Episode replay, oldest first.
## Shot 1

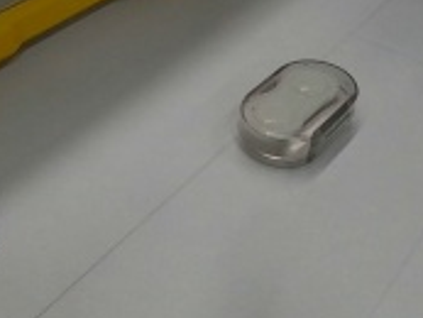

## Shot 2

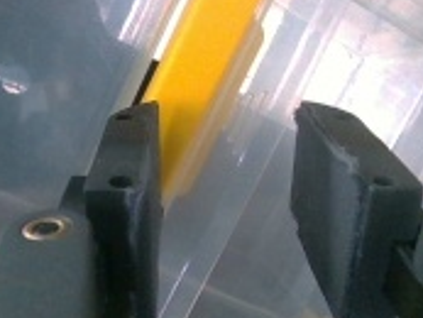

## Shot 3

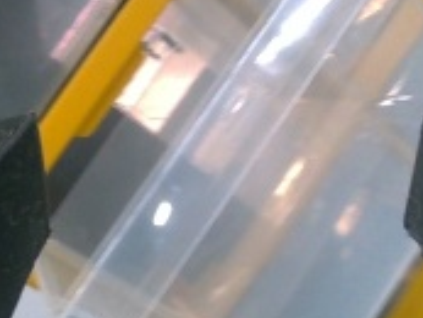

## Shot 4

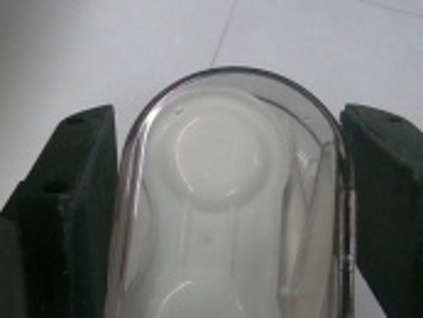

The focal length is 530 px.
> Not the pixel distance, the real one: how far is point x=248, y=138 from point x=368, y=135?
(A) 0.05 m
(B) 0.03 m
B
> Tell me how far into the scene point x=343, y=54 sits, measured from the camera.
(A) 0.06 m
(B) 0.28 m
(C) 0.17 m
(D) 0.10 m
C
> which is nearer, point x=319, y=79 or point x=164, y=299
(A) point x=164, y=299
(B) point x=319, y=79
A
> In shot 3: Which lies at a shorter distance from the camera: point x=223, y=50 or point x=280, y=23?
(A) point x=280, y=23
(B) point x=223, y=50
A
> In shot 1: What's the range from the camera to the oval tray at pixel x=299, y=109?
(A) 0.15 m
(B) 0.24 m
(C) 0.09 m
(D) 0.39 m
B
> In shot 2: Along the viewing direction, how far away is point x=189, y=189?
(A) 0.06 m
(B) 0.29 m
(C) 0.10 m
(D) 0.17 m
C
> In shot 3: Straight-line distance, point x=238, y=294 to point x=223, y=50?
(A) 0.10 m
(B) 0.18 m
A
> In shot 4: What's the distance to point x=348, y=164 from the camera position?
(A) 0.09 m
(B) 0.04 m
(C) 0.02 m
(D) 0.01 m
A
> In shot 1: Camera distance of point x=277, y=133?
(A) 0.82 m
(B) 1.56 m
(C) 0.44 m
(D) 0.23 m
D
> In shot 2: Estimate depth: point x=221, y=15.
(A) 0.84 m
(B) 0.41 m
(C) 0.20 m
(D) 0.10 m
D
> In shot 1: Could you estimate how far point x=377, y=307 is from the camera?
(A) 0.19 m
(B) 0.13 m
A
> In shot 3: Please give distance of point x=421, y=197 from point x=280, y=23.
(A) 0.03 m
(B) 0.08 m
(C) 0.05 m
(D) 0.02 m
C
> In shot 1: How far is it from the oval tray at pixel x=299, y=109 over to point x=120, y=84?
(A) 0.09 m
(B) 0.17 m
A
